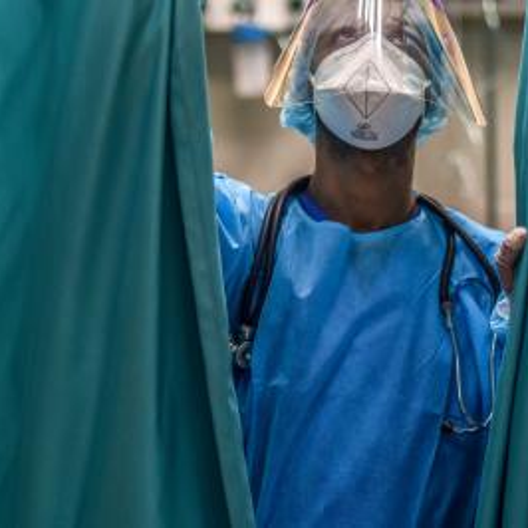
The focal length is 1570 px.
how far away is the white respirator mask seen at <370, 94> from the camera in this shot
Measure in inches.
I'd say 73.6 inches.
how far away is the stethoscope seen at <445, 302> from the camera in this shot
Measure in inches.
I'd say 76.2 inches.
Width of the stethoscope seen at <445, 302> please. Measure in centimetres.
Looks like 30.4 centimetres.
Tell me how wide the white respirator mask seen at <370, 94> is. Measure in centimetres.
Around 13.7 centimetres across.
